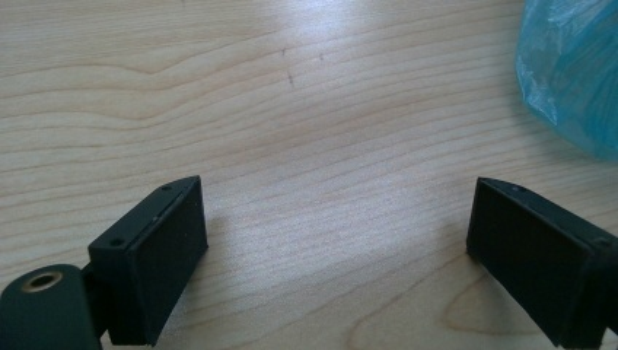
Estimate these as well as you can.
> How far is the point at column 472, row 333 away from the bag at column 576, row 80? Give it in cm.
A string stretched from the point at column 472, row 333 to the bag at column 576, row 80 would measure 8.9 centimeters.
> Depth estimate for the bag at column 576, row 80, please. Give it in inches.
The camera sees the bag at column 576, row 80 at a depth of 4.1 inches.
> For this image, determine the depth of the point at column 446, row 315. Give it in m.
The camera is separated from the point at column 446, row 315 by 0.092 meters.
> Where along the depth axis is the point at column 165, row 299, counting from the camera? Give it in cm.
The range from the camera to the point at column 165, row 299 is 7.0 centimeters.
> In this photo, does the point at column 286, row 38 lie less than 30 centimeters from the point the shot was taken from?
Yes
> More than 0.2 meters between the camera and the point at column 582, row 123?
No
